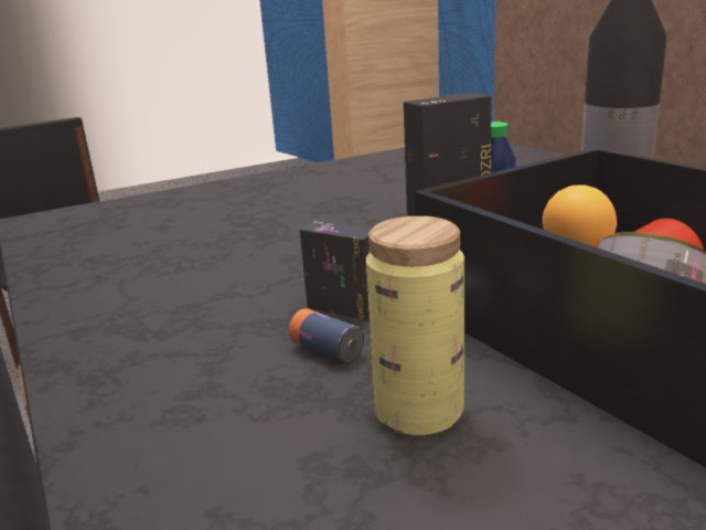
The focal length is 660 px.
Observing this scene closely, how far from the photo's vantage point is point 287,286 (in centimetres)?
72.9

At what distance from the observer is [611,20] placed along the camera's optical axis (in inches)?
29.41

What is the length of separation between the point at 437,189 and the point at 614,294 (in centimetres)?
22.0

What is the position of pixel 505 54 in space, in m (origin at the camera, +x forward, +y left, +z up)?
(1.359, -0.318, 0.437)

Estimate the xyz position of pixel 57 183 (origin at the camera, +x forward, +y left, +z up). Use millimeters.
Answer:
(2395, 1043, 287)

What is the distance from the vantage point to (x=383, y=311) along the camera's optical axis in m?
0.44

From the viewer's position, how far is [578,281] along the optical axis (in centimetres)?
47.0

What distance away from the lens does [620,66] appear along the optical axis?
29.42 inches

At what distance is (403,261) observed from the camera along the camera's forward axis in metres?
0.42

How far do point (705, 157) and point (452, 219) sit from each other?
2.133 ft

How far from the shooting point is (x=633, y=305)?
434 mm

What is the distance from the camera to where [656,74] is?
2.469 ft

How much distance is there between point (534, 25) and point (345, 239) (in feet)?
2.84

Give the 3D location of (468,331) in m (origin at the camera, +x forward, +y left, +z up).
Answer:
(0.600, -0.106, -0.061)

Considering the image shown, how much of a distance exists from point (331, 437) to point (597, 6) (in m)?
0.97

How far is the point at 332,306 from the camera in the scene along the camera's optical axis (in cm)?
65.7

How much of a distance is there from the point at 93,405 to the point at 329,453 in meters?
0.21
